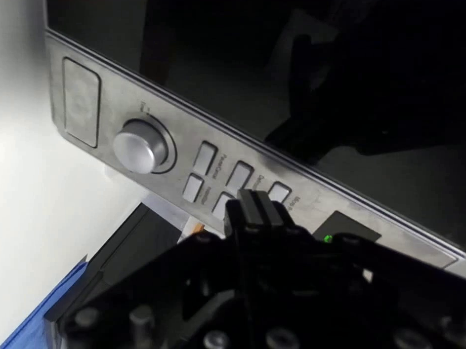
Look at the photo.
For my lab report, what is the width of the round knob (centimeters)?
2.9 cm.
Report the depth value at the round knob. (in centimeters)
20.2 cm.
